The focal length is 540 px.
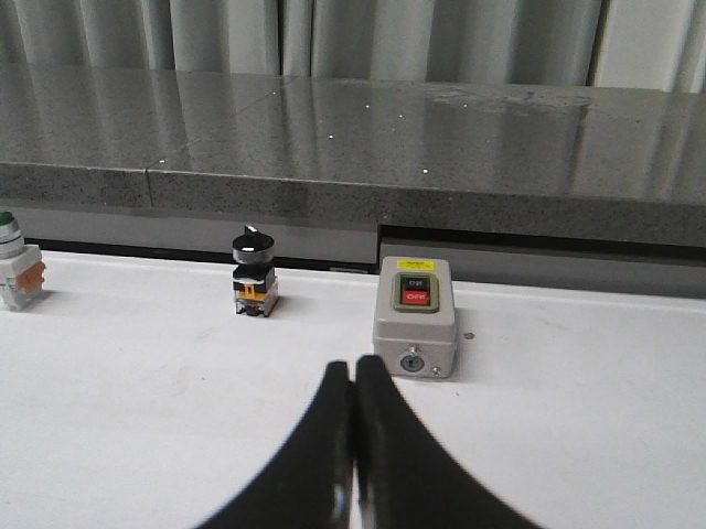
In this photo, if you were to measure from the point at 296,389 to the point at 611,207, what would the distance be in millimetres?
304

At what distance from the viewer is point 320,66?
1064 millimetres

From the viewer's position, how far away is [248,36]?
1.05 meters

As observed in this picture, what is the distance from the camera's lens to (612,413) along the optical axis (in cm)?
36.8

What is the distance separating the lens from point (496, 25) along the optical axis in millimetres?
1026

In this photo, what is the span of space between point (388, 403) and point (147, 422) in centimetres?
31.1

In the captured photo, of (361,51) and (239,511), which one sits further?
(361,51)

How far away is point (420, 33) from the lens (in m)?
1.03

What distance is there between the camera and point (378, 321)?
0.38m

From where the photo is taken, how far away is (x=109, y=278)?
0.53 metres

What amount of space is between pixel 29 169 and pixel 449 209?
404 mm

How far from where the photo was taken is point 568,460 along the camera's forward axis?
0.33 meters

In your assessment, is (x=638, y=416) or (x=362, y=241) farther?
(x=362, y=241)

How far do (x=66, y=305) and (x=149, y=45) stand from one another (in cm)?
78.2

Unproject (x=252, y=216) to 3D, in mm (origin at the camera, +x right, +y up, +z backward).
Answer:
(-95, 34, -529)

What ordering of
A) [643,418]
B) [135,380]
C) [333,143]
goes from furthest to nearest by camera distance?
[333,143], [135,380], [643,418]

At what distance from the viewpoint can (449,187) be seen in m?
0.49

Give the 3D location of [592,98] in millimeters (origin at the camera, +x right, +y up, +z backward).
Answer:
(399, 251, -898)

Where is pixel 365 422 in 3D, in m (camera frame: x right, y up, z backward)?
(0.003, -0.027, -0.087)

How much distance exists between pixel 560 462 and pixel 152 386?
0.901ft

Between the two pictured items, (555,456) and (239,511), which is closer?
(239,511)

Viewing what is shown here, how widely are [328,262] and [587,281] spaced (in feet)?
0.82

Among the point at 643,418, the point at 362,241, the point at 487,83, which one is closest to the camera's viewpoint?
the point at 643,418
